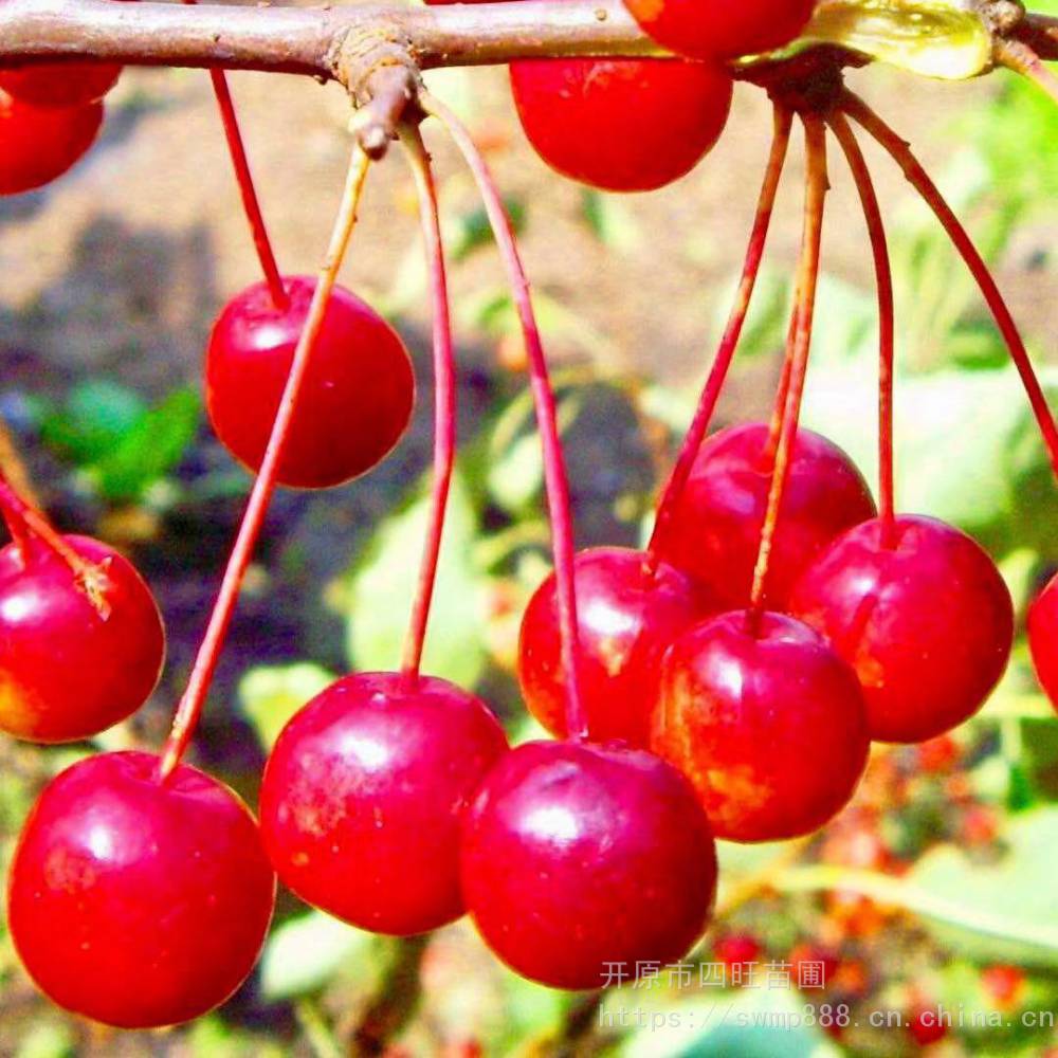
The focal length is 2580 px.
Can u tell how long the cherry stem at [541, 405] is
Answer in cm.
Answer: 3.8cm
How far off is the red cherry at [139, 892] from the cherry stem at [541, 405] in cm?
Answer: 3.7cm
check: width of the red cherry at [139, 892] < 4cm? Return a boolean.
Answer: True
